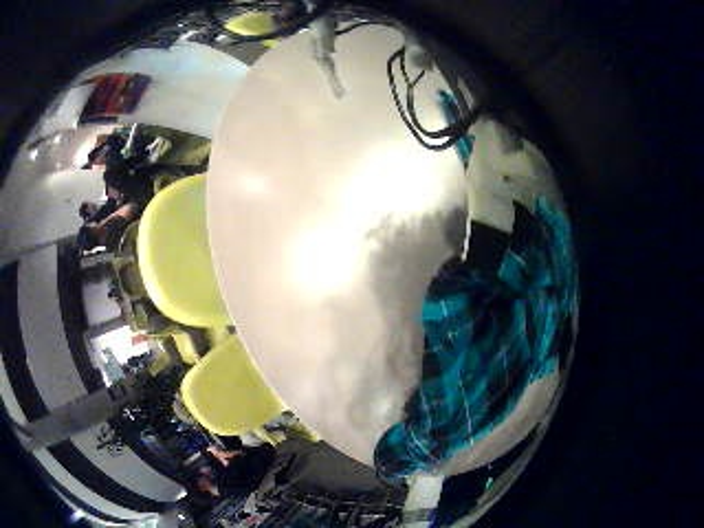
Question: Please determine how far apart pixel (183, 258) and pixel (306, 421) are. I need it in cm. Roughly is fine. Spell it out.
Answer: forty-four centimetres

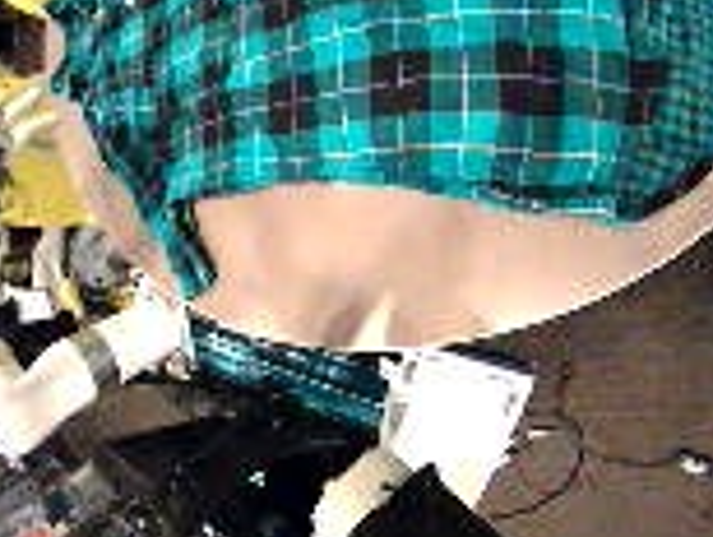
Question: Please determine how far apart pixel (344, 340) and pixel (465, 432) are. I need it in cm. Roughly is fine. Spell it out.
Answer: sixteen centimetres

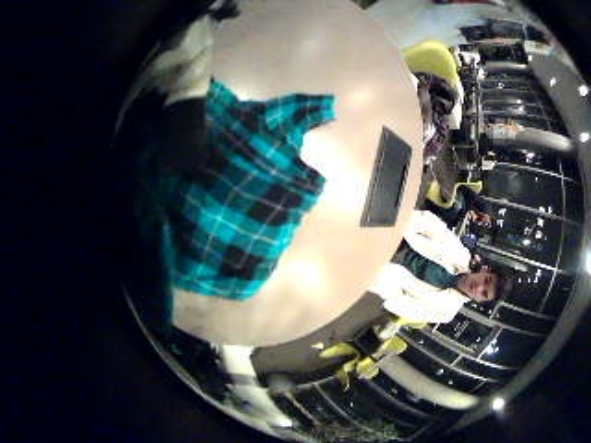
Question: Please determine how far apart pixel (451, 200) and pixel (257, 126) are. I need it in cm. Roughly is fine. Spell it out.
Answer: two hundred twenty-seven centimetres

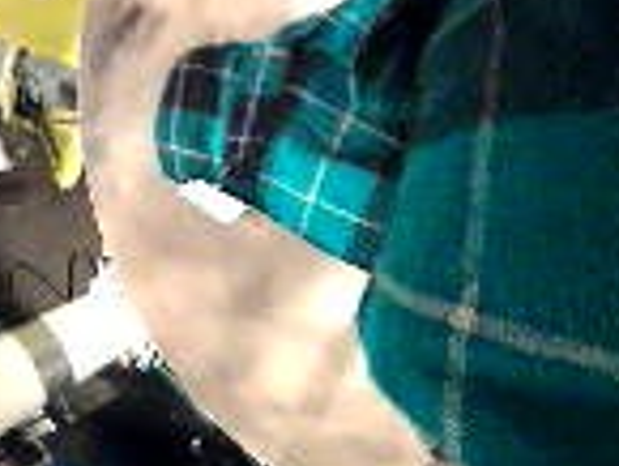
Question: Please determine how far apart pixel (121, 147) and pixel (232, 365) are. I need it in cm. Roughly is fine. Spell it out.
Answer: twenty-two centimetres

